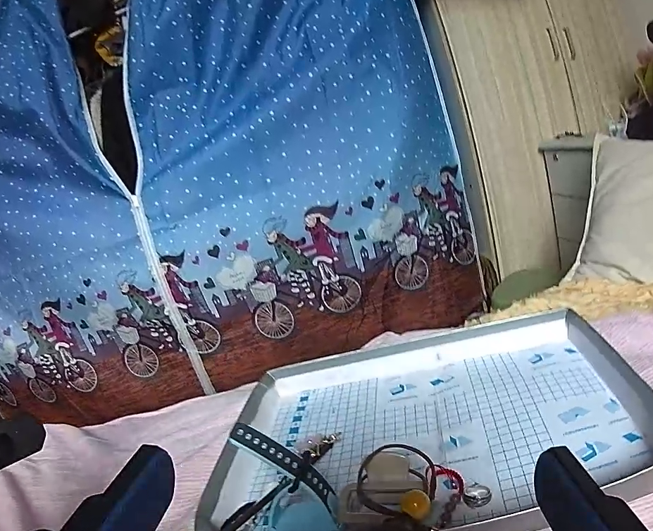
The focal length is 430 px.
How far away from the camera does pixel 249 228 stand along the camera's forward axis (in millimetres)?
976

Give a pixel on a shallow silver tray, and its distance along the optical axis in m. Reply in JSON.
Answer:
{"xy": [502, 423], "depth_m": 0.324}

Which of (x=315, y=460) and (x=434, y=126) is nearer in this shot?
(x=315, y=460)

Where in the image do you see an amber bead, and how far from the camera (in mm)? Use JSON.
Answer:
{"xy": [416, 500], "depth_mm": 221}

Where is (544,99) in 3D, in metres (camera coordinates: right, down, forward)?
(0.598, -0.489, 1.053)

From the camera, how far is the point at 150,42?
2.846ft

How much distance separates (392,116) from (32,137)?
90.5 centimetres

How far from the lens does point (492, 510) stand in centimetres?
24.3

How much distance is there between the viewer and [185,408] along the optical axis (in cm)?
50.9

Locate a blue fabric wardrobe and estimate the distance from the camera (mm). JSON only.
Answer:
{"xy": [220, 152], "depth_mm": 946}

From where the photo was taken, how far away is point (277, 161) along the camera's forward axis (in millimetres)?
954

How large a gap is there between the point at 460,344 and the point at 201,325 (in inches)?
28.83

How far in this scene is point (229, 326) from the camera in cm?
102.6

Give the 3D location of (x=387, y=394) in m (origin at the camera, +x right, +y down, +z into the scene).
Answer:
(0.062, 0.131, 0.424)

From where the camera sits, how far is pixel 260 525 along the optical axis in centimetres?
28.0

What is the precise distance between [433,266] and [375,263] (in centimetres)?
16.3

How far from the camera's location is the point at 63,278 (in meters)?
0.96

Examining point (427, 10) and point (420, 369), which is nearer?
point (420, 369)

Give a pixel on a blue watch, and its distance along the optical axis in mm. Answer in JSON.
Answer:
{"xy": [302, 523], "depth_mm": 265}

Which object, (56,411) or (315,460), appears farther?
(56,411)

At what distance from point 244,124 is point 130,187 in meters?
0.31
